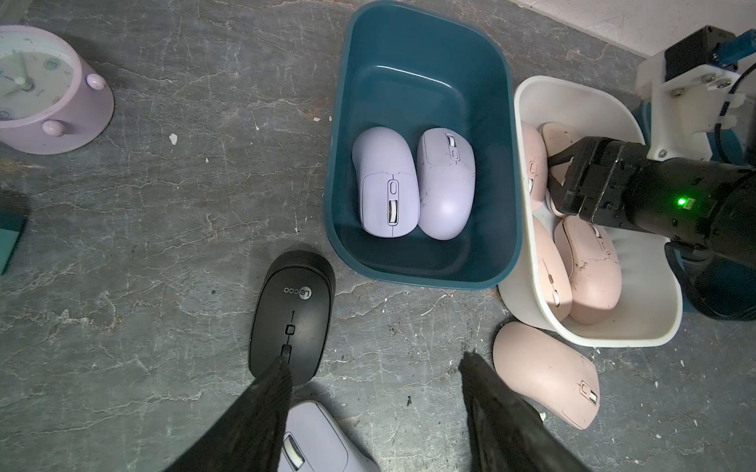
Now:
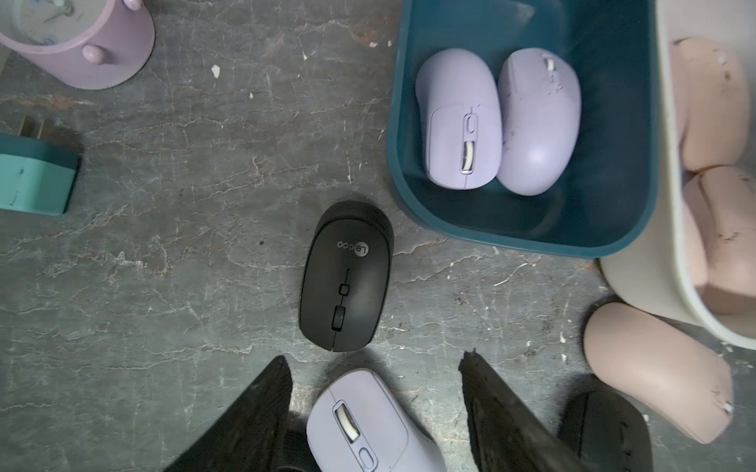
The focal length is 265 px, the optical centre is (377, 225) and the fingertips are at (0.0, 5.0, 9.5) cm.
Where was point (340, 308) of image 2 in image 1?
[287, 346]
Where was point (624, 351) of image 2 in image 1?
[520, 360]
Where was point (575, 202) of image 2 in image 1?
[478, 243]
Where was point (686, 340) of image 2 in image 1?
[561, 346]
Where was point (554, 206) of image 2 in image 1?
[465, 247]
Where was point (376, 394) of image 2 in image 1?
[320, 423]
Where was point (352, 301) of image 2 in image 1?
[297, 339]
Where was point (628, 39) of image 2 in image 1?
[501, 127]
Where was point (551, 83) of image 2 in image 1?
[452, 156]
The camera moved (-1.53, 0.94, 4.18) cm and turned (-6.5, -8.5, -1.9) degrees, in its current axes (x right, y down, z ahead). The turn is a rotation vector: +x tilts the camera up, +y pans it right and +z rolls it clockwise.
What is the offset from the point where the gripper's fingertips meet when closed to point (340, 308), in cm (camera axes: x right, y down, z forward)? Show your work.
Match in image 1: (287, 346)
Lens distortion: small
Corrected for the turn = (287, 346) rotated by (6.5, 8.5, 1.9) degrees = (329, 305)
Shift in x = 329 - 340 = -11 px
Pixels from centre = 329 - 377 = -48 px
Depth = (focal length × move right - pixels from centre × move ahead) / shift = (265 × (-1.53) - (-48) × 4.18) / (-11) = (-405.45 - (-200.64)) / (-11) = -204.81 / (-11) = 18.6 cm
Right of the camera ≈ -2.5 cm
Down from the camera ≈ 5.4 cm
Offset = (right, down, depth) - fingertips = (-2.5, 5.4, 18.6) - (0.0, 5.0, 9.5) = (-2.5, 0.4, 9.1) cm
Would closing now pinch that exact spot? no
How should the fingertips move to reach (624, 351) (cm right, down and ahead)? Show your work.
Match in image 1: (520, 360)
Lens distortion: small
Corrected for the turn = (520, 360) rotated by (6.5, 8.5, 1.9) degrees = (561, 340)
Shift in x = 561 - 624 = -63 px
Pixels from centre = 561 - 377 = 184 px
Depth = (focal length × move right - pixels from centre × move ahead) / shift = (265 × (-1.53) - 184 × 4.18) / (-63) = (-405.45 - 769.12) / (-63) = -1174.57 / (-63) = 18.6 cm
Right of the camera ≈ 17.4 cm
Down from the camera ≈ 8.3 cm
Offset = (right, down, depth) - fingertips = (17.4, 8.3, 18.6) - (0.0, 5.0, 9.5) = (17.4, 3.3, 9.1) cm
Would closing now pinch that exact spot? no
